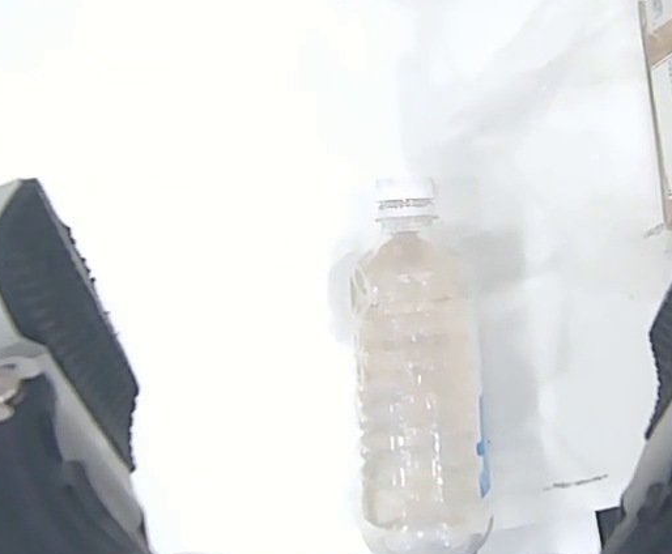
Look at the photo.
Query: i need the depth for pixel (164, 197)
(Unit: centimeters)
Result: 34.5 centimeters
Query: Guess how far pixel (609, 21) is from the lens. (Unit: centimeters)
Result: 33.3 centimeters
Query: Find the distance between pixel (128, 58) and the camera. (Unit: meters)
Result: 0.338 meters
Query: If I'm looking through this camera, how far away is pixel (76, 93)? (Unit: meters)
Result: 0.340 meters
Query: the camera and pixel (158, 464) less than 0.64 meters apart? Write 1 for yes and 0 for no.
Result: 1
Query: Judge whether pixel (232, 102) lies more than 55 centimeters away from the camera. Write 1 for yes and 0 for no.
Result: 0
